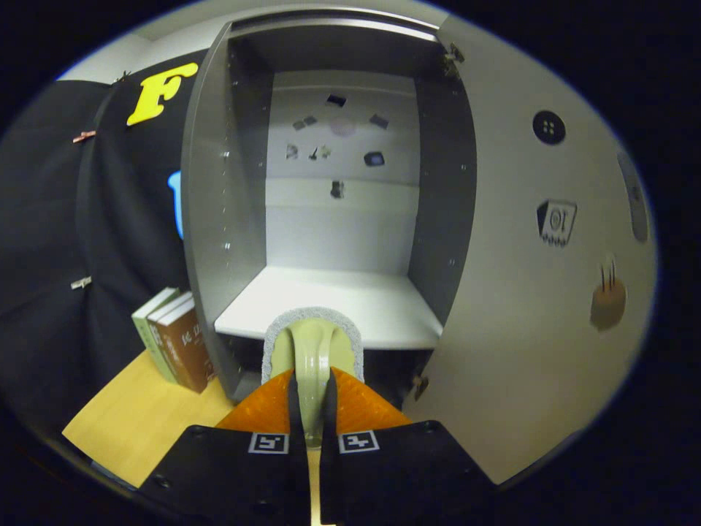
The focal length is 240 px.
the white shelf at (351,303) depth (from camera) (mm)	360
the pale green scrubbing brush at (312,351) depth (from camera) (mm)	139
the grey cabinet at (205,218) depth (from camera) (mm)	244
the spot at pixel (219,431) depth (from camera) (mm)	57
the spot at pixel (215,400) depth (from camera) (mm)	366
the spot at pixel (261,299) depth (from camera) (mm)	344
